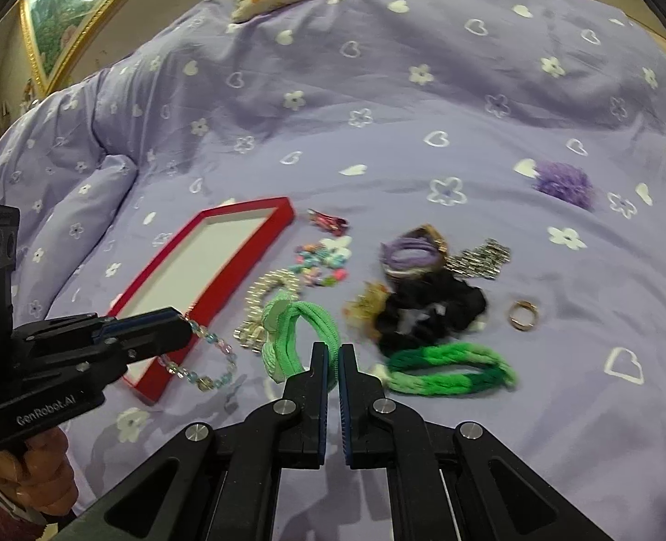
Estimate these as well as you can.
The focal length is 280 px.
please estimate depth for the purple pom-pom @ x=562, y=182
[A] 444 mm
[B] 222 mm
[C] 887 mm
B
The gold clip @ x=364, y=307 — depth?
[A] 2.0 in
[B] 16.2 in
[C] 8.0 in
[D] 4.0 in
C
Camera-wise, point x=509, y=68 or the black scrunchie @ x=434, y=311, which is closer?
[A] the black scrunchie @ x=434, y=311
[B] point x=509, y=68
A
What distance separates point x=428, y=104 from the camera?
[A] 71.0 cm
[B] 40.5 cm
B
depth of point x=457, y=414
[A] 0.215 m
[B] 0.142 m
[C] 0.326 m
B
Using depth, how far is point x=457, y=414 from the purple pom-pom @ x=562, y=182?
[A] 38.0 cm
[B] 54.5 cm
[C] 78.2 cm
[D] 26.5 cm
D
